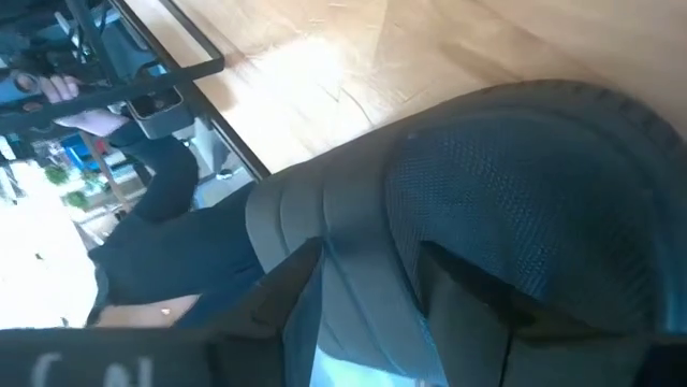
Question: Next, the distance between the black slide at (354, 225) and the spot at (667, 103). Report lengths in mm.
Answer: 80 mm

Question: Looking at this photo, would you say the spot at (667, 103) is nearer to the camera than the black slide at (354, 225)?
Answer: yep

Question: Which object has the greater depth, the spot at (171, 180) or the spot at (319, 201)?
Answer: the spot at (171, 180)

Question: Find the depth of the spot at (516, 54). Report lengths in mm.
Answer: 92 mm

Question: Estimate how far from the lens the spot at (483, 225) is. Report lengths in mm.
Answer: 90 mm

